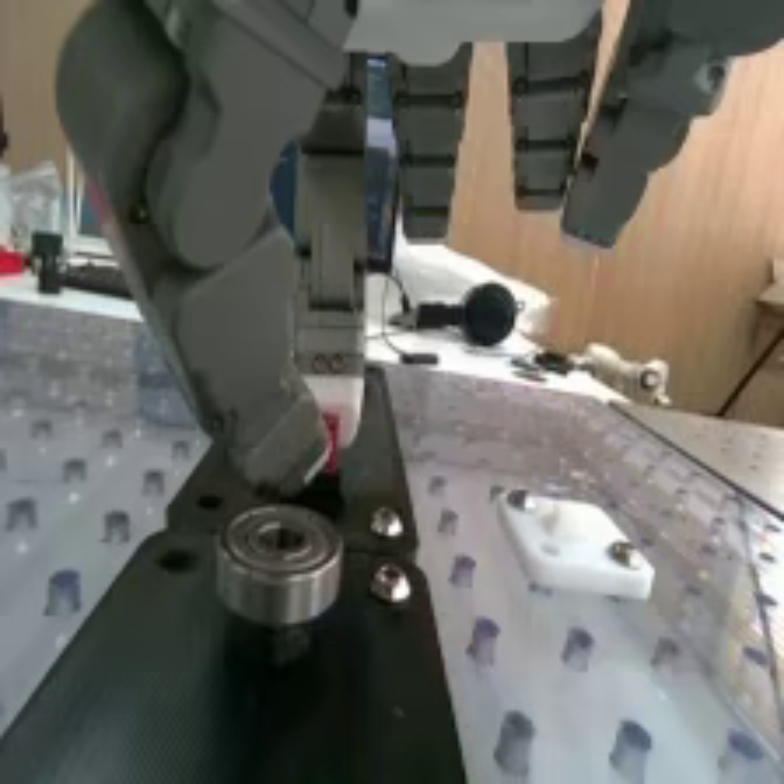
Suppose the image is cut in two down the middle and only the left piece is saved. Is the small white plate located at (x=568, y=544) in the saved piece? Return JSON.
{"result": "no"}

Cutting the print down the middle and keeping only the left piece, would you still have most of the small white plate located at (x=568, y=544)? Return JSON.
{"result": "no"}

